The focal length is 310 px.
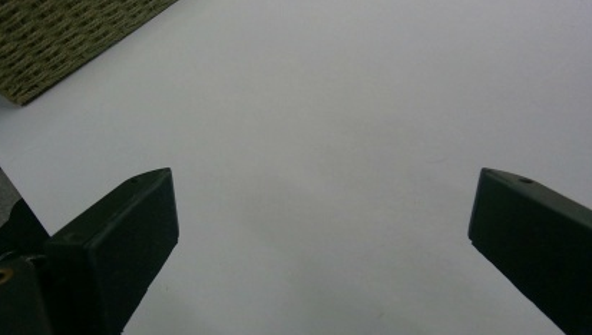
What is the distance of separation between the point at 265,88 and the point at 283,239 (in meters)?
0.145

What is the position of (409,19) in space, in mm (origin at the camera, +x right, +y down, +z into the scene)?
(109, -144, 300)

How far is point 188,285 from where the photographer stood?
0.194 meters

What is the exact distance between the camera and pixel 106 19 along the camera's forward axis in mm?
358

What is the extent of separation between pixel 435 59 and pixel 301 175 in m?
0.155

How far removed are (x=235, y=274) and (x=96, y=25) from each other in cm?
33.9

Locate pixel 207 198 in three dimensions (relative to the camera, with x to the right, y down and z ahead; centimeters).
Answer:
(-6.5, 2.3, 22.7)

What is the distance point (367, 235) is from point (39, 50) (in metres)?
0.381

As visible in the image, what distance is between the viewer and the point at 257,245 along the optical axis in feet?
0.656

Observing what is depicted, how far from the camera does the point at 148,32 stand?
1.236ft

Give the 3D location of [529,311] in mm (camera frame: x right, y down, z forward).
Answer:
(116, 71, 155)

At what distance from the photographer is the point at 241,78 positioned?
0.296 m

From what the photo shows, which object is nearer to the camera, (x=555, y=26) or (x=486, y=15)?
(x=555, y=26)

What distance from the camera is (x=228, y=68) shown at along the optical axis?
308 mm

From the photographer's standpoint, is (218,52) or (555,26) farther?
(218,52)

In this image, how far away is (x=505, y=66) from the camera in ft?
0.802

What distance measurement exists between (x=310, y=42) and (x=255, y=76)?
6.6cm

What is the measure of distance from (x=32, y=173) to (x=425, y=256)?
1.073 ft

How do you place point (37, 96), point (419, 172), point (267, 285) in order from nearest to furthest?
point (267, 285) < point (419, 172) < point (37, 96)

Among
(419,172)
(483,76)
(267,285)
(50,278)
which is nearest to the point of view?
(50,278)

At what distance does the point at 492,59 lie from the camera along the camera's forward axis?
0.825ft

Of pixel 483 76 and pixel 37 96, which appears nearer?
pixel 483 76

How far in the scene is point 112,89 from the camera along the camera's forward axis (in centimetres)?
32.4
